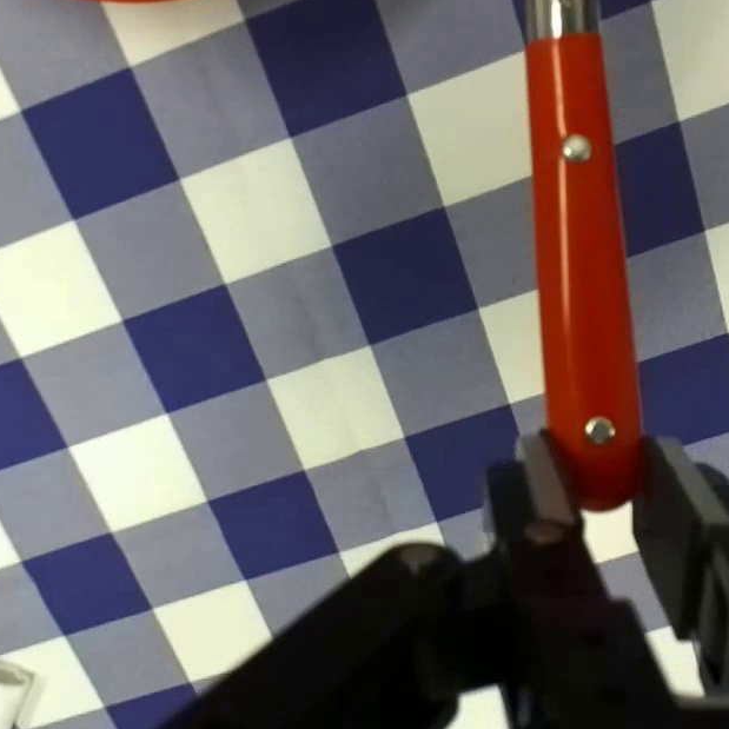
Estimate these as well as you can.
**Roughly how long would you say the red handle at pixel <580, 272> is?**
3.6 inches

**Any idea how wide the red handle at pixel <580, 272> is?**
0.6 inches

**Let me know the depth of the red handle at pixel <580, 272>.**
6.4 inches

